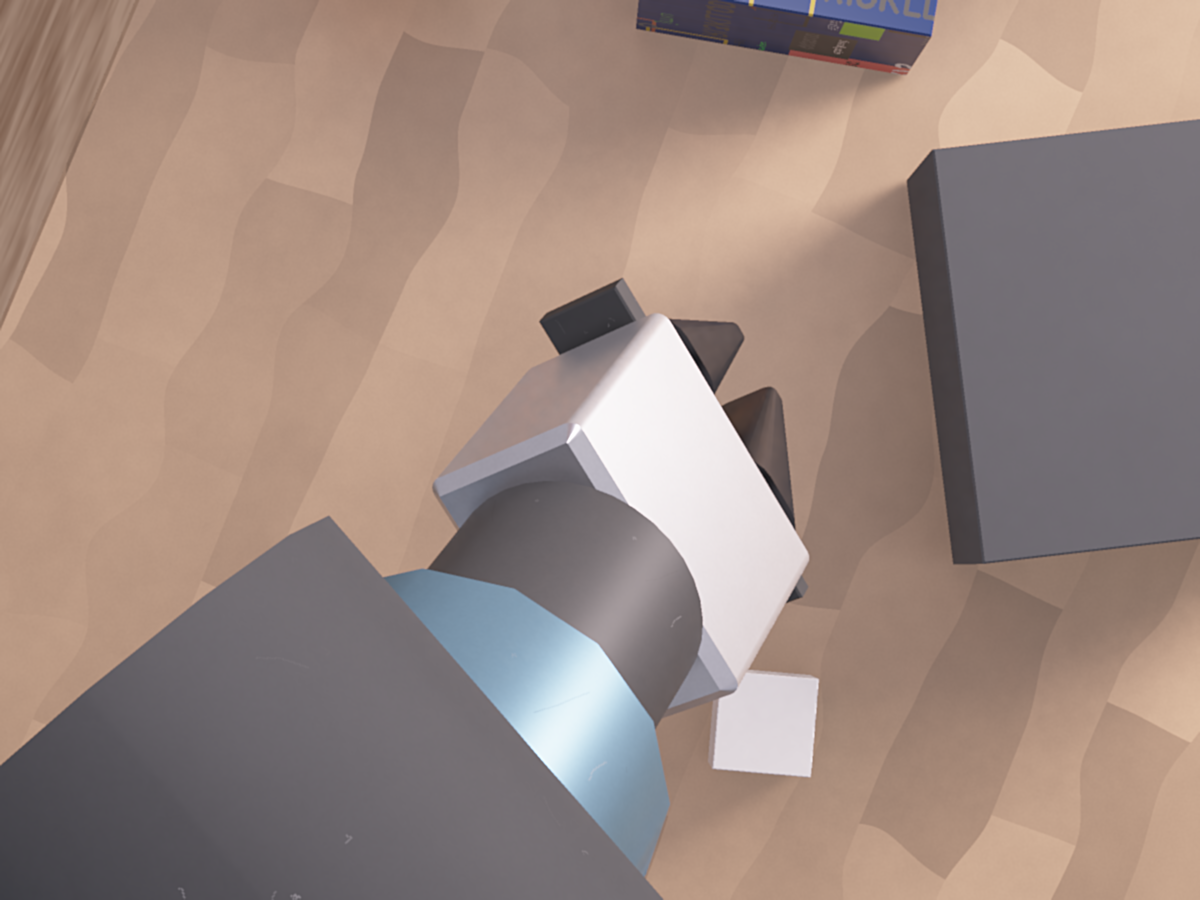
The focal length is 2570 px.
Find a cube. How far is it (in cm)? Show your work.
Pixel: (765, 725)
Edge pixels: (712, 718), (814, 726)
Size in pixels = √((814 - 712)² + (726 - 718)²) = 102 px
Physical size ≈ 3.8 cm
Depth = focal length · physical size / size in pixels = 2570 · 3.8 / 102 = 95.7 cm
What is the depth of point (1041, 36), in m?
1.00
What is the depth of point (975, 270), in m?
0.92
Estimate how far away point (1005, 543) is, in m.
0.92
